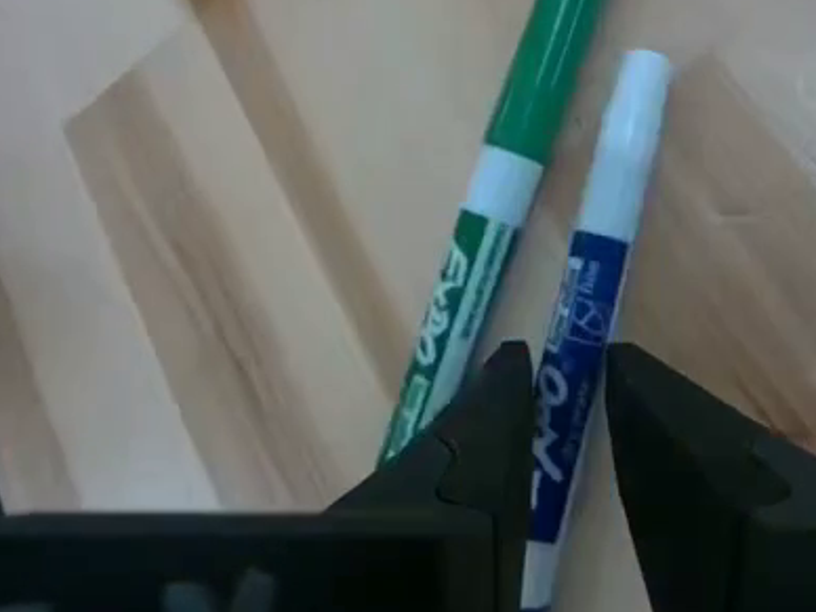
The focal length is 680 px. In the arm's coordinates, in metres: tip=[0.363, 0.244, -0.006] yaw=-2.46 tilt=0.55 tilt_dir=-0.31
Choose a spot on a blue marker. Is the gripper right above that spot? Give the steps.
Blue marker: at (568, 379)
Where the gripper would land: (568, 362)
Offset right in the image ≈ 0.001 m
Offset up in the image ≈ -0.002 m
Image right, in the arm's axes = (cos(yaw), sin(yaw)) = (cos(-2.46), sin(-2.46)) = (-0.777, -0.630)
Image up, in the arm's axes = (-sin(yaw), cos(yaw)) = (0.630, -0.777)
Move = offset right · image right + offset up · image up = 0.001 · (-0.777, -0.630) + (-0.002) · (0.630, -0.777) = (-0.002, 0.001) m
New position = tip + move = (0.363, 0.244) + (-0.002, 0.001) = (0.361, 0.245) m
Length of the move = √((-0.002)² + 0.001²) = 0.002 m
Lined up (within 0.02 m)? 0.002 < 0.02, so yes
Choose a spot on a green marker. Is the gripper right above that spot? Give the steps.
Green marker: at (564, 19)
Where the gripper would land: (568, 362)
Offset right in the image ≈ 0.001 m
Offset up in the image ≈ 0.056 m
Image right, in the arm's axes = (cos(yaw), sin(yaw)) = (cos(-2.46), sin(-2.46)) = (-0.777, -0.630)
Image up, in the arm's axes = (-sin(yaw), cos(yaw)) = (0.630, -0.777)
Move = offset right · image right + offset up · image up = 0.001 · (-0.777, -0.630) + 0.056 · (0.630, -0.777) = (0.035, -0.044) m
New position = tip + move = (0.363, 0.244) + (0.035, -0.044) = (0.398, 0.200) m
Length of the move = √(0.035² + (-0.044)²) = 0.056 m
Lined up (within 0.02 m)? 0.056 ≥ 0.02, so no
